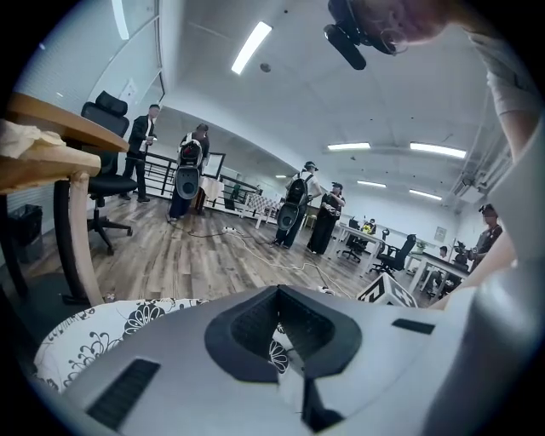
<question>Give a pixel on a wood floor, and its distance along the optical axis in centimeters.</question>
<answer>(197, 256), 105 centimeters</answer>
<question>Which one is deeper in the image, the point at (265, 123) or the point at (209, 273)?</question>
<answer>The point at (265, 123).</answer>
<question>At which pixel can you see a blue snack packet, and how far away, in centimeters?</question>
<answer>Not in view.</answer>
